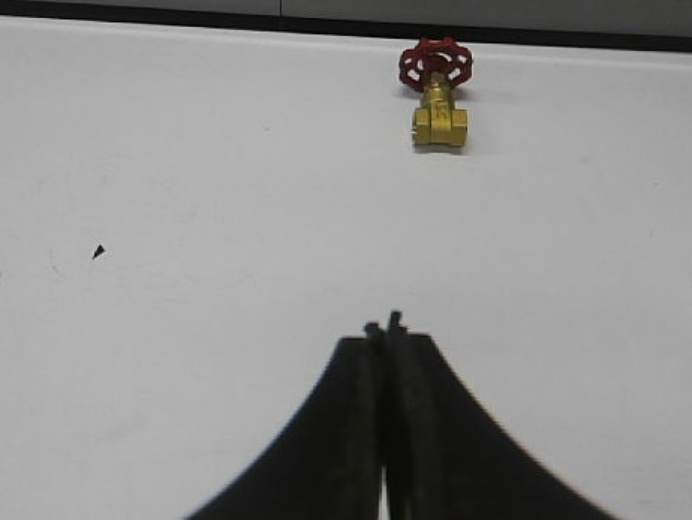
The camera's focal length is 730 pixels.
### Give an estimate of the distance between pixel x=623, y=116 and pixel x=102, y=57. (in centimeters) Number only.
38.1

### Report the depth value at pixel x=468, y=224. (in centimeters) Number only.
44.4

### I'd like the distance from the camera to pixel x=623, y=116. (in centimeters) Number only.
51.9

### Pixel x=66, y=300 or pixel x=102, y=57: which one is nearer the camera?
pixel x=66, y=300

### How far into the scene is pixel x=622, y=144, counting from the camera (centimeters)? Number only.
49.8

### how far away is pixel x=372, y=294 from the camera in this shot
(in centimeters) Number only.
40.8

